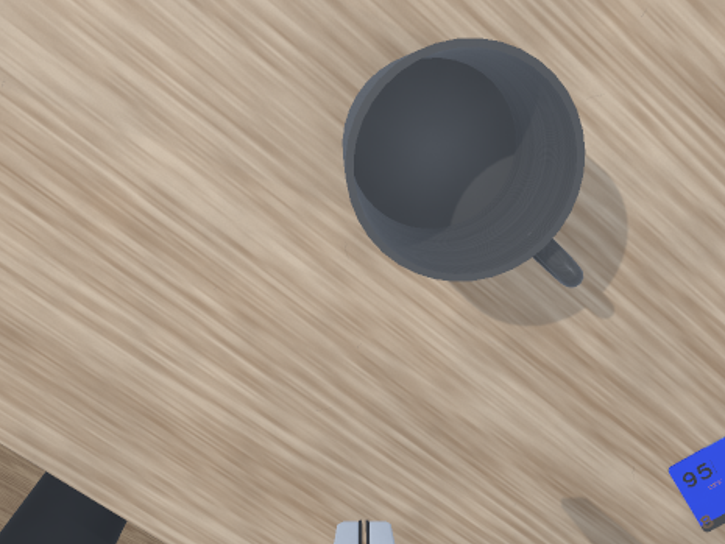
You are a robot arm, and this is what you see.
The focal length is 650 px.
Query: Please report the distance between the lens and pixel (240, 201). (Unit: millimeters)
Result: 325 millimeters.
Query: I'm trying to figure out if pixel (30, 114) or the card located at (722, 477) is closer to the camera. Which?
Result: Pixel (30, 114).
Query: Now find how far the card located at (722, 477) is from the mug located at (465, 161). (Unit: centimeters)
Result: 24.5 centimeters.
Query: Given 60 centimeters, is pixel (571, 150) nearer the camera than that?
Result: Yep.
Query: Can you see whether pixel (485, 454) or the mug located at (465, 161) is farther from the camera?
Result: Pixel (485, 454).
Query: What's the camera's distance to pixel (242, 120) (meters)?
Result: 0.315 meters.
